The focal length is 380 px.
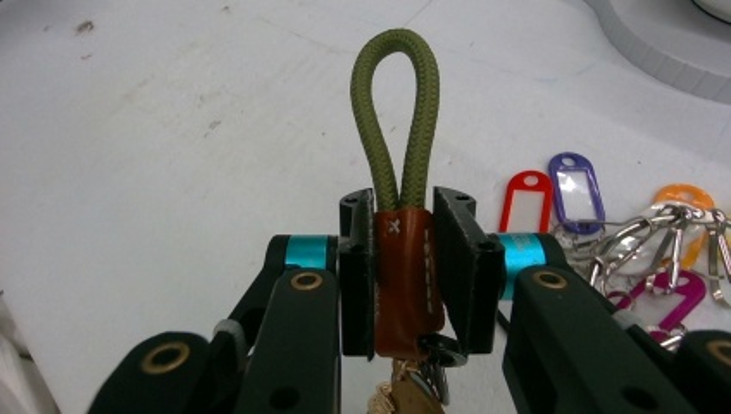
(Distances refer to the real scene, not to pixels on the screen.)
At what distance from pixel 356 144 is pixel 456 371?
13.8 cm

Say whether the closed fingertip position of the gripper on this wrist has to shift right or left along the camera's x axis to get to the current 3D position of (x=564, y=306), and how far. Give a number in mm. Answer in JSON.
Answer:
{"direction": "right", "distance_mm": 24}

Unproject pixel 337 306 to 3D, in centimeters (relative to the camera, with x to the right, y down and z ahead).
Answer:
(-0.5, 1.7, 6.3)

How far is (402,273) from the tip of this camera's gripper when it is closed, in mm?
23

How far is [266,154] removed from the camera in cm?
24.1

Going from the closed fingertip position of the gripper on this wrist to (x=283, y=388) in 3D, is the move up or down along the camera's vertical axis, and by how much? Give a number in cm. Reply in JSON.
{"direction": "down", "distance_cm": 1.6}

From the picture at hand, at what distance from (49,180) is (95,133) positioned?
46mm

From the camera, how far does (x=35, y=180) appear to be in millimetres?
271

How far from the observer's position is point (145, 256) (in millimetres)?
219

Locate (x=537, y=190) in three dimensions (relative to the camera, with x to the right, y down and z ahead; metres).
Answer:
(0.087, -0.008, 0.188)

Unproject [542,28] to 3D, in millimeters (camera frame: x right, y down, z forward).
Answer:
(119, -120, 251)

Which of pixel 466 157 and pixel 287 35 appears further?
pixel 287 35

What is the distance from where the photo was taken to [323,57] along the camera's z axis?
0.912ft

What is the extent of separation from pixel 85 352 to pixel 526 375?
0.738 ft

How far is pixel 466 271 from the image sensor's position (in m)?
0.076

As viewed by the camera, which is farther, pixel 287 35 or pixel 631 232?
pixel 287 35

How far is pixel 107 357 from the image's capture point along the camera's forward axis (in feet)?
0.632

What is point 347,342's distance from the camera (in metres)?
0.079

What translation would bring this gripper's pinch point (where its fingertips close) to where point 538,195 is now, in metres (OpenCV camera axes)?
(0.078, -0.012, 0.075)

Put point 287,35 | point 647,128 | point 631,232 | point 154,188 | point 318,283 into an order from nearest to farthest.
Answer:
point 318,283 < point 631,232 < point 647,128 < point 154,188 < point 287,35

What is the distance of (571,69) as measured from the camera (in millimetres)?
229

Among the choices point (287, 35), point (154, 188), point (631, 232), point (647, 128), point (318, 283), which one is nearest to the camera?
point (318, 283)

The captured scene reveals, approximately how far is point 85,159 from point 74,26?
202 mm

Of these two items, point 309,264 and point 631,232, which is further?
point 631,232

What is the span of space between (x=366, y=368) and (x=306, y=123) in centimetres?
15.6

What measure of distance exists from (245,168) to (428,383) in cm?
18.4

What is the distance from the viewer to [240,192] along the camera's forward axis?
22.9cm
